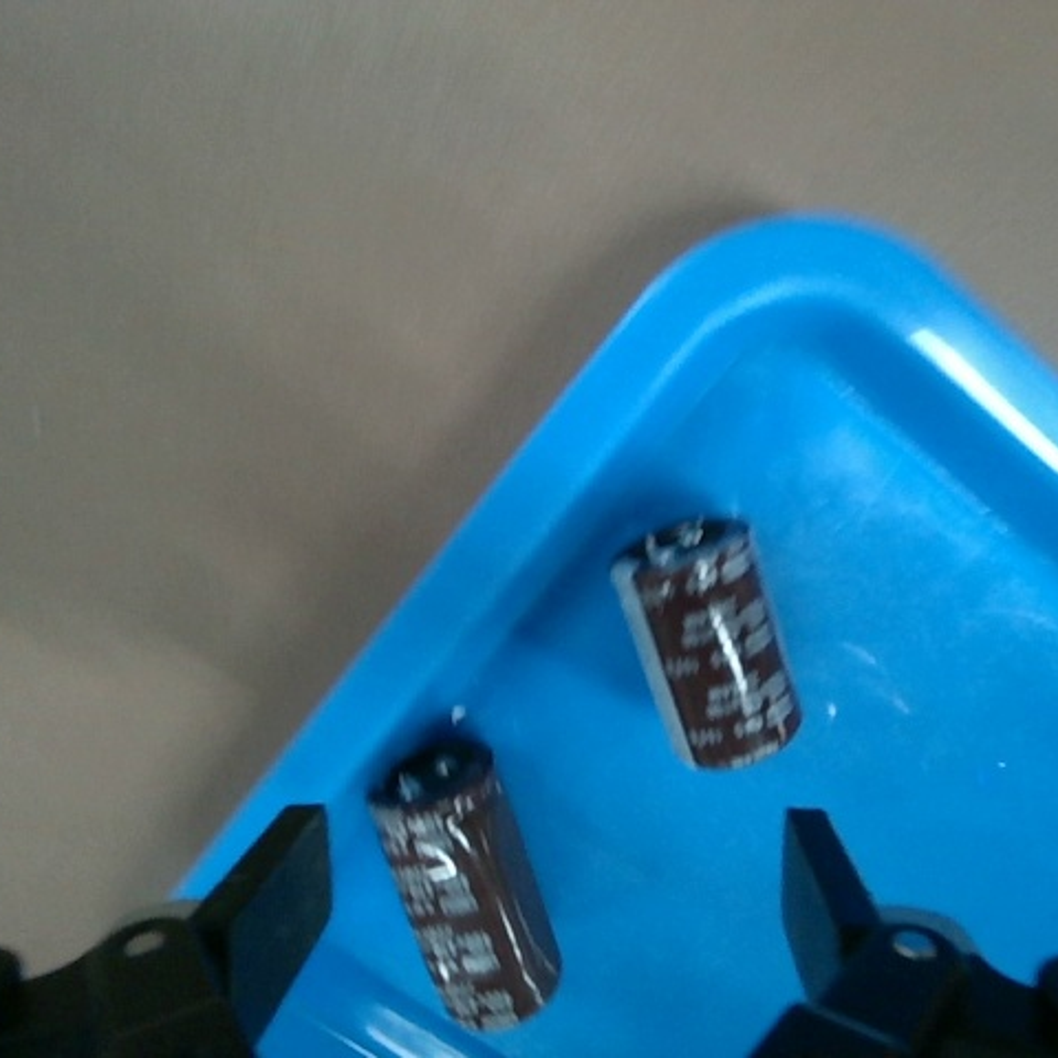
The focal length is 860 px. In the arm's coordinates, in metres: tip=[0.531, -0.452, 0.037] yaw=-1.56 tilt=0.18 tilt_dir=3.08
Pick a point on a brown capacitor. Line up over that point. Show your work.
Brown capacitor: pixel (441, 814)
Going straight down, the gripper lands at: (567, 751)
Error right in the picture ≈ -0.025 m
Error up in the picture ≈ -0.001 m
Picture right, in the arm's axes = (cos(yaw), sin(yaw)) = (cos(-1.56), sin(-1.56)) = (0.011, -1.000)
Picture up, in the arm's axes = (-sin(yaw), cos(yaw)) = (1.000, 0.011)
Move = error right * picture right + error up * picture up = -0.025 * (0.011, -1.000) + (-0.001) * (1.000, 0.011) = (-0.001, 0.025) m
New position = tip + move = (0.531, -0.452) + (-0.001, 0.025) = (0.530, -0.427) m
Distance to move = sqrt((-0.001)^2 + 0.025^2) = 0.025 m
Lined up before the move (within 0.02 m)? 0.025 >= 0.02, so no
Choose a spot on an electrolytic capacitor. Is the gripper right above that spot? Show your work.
Electrolytic capacitor: pixel (686, 583)
Going straight down, the gripper lands at: (567, 751)
Error right in the picture ≈ 0.026 m
Error up in the picture ≈ 0.053 m
Picture right, in the arm's axes = (cos(yaw), sin(yaw)) = (cos(-1.56), sin(-1.56)) = (0.011, -1.000)
Picture up, in the arm's axes = (-sin(yaw), cos(yaw)) = (1.000, 0.011)
Move = error right * picture right + error up * picture up = 0.026 * (0.011, -1.000) + 0.053 * (1.000, 0.011) = (0.053, -0.025) m
New position = tip + move = (0.531, -0.452) + (0.053, -0.025) = (0.584, -0.477) m
Distance to move = sqrt(0.053^2 + (-0.025)^2) = 0.059 m
Lined up (within 0.02 m)? 0.059 >= 0.02, so no
